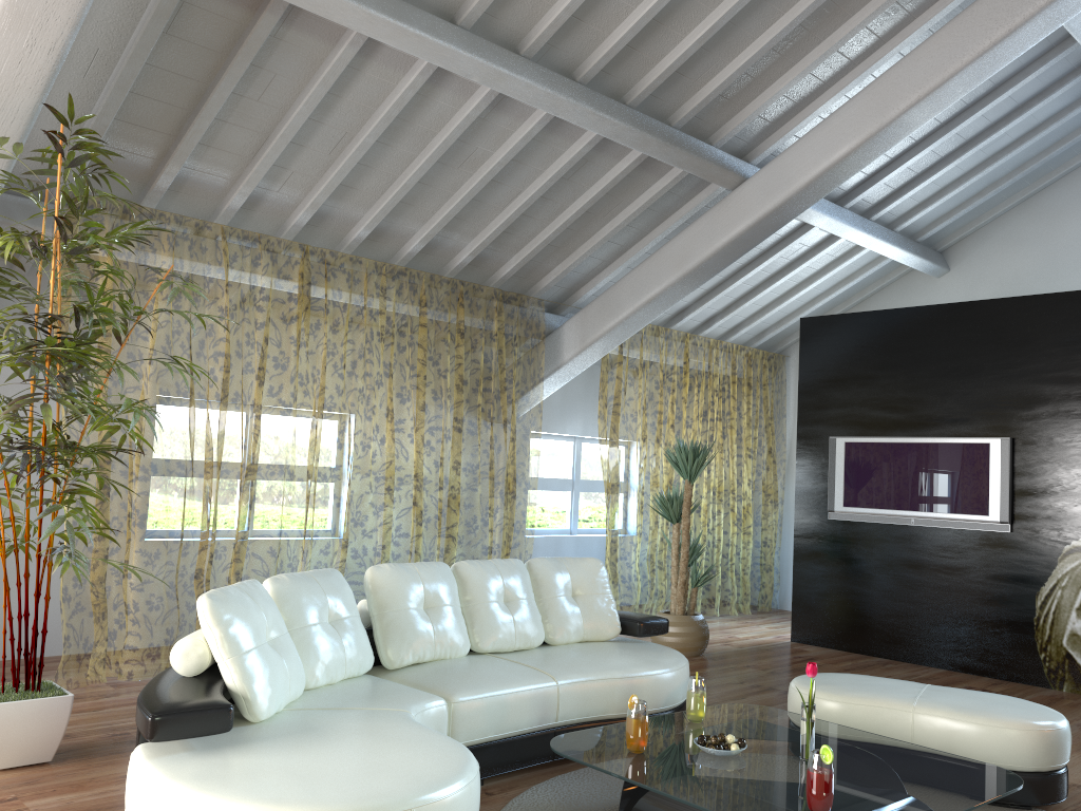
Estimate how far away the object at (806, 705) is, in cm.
314.4
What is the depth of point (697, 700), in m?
3.52
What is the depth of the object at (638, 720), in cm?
312.5
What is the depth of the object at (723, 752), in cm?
316.7
